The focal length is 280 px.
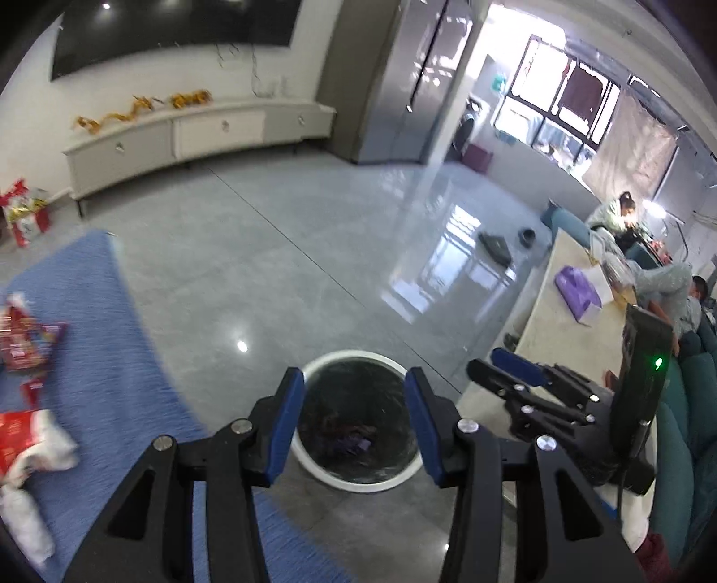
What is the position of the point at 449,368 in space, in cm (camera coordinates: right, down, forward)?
(30.5, 21.2, 82.7)

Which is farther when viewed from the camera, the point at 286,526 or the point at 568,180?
the point at 568,180

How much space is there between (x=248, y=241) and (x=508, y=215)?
2261mm

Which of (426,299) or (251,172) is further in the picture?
(251,172)

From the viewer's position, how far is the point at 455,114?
2.07 meters

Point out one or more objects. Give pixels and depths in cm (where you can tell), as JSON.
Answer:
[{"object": "blue mat", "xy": [103, 341]}, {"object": "bin", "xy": [359, 482], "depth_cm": 34.2}]

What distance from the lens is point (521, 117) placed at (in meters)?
2.55

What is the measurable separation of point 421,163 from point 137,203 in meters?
2.41

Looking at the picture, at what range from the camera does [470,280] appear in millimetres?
1210

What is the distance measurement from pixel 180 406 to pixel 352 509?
0.52m

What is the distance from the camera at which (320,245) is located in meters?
1.09

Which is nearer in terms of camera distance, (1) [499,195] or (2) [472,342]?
(2) [472,342]

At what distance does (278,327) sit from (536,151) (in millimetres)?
3736

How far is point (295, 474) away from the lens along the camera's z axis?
1.684 ft

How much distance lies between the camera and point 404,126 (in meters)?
1.86

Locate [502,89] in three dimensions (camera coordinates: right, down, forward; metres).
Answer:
(1.967, -2.834, 2.399)

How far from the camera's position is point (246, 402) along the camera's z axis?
1.994 feet

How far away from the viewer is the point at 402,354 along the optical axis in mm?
824
